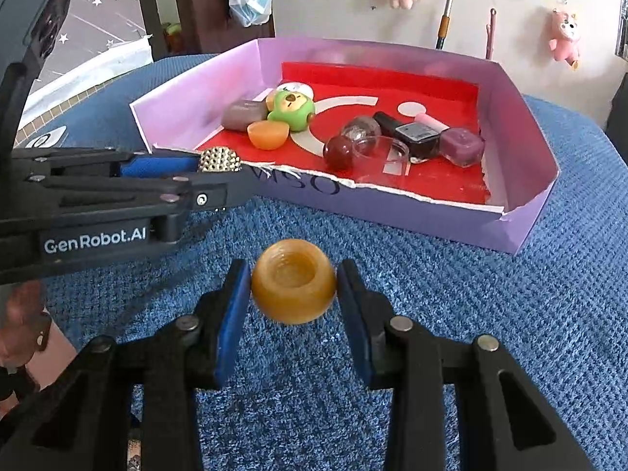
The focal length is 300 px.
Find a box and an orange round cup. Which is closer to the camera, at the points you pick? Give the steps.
Box: at (530, 166), depth: about 15.2 cm
Orange round cup: at (294, 288), depth: about 11.0 cm
Comparison: 11.0 < 15.2
Answer: orange round cup
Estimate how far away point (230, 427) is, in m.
0.103
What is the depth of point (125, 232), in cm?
7.8
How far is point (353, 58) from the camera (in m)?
0.334
